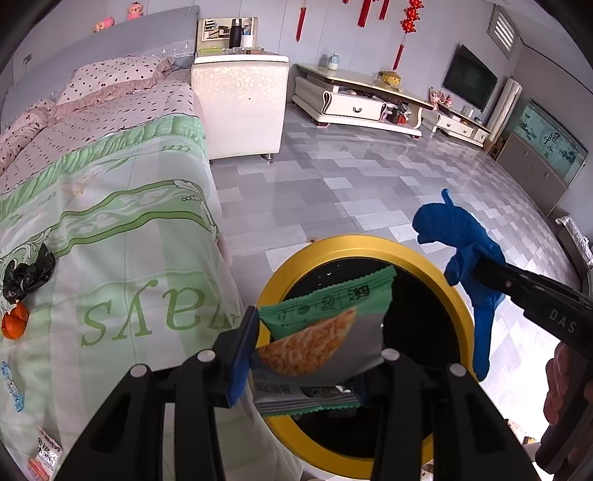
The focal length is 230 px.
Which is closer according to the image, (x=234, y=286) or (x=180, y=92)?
(x=234, y=286)

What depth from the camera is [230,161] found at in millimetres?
1241

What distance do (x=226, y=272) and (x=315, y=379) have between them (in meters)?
0.315

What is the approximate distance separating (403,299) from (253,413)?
0.246 metres

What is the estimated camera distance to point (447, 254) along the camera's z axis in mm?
1038

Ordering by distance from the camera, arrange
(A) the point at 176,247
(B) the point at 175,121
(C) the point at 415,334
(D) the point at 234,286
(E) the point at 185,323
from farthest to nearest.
(B) the point at 175,121, (D) the point at 234,286, (C) the point at 415,334, (A) the point at 176,247, (E) the point at 185,323

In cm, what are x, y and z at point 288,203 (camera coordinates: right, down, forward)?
(-3.7, -17.0, 106.6)

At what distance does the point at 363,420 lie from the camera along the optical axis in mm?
294

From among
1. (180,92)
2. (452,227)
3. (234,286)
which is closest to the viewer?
(452,227)

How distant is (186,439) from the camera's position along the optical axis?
0.123 feet

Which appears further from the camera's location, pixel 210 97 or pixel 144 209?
pixel 210 97

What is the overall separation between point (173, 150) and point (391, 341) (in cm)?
53.2

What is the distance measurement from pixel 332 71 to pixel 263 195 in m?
1.515

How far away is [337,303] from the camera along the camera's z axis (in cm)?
9.5

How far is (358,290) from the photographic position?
9.4cm

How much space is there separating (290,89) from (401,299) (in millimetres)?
2362

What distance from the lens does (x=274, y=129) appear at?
1.142 metres

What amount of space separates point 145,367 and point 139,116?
0.831 m

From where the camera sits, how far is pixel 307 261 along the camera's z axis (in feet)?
0.815

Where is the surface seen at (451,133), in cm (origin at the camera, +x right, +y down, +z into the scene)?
(237.4, -169.0, 273.7)

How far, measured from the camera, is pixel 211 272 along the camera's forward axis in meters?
0.282

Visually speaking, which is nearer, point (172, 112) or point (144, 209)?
point (144, 209)

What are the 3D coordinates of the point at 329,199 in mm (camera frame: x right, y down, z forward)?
(161, -204, 1136)
